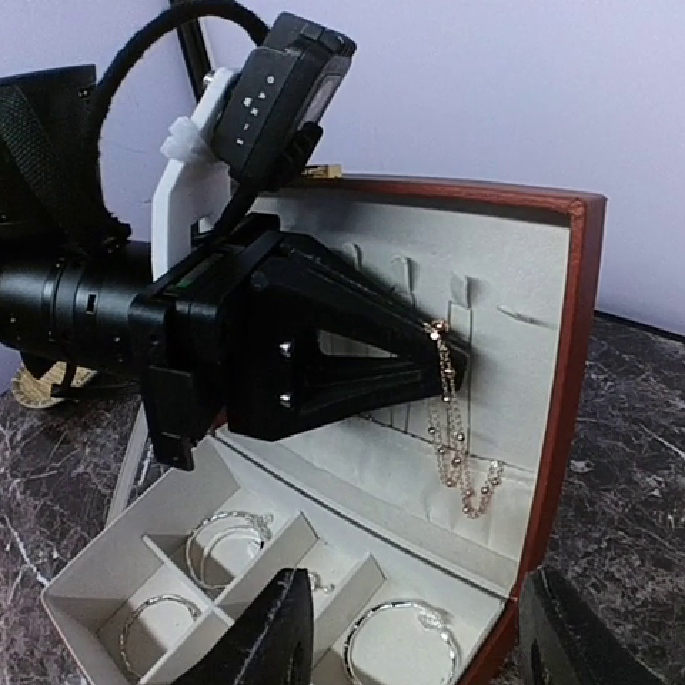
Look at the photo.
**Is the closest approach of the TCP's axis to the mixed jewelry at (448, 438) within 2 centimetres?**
no

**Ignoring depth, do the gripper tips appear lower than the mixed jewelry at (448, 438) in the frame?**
yes

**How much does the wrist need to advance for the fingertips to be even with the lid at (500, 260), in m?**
0.103

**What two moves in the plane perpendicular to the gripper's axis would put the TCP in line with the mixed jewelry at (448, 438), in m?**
right 0.014 / down 0.043

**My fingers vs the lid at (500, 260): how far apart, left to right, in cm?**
right 2.9

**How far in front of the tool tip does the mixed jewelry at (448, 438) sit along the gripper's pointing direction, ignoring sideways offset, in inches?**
4.5

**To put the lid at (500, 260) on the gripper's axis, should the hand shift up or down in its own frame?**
up

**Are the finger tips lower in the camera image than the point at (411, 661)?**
no

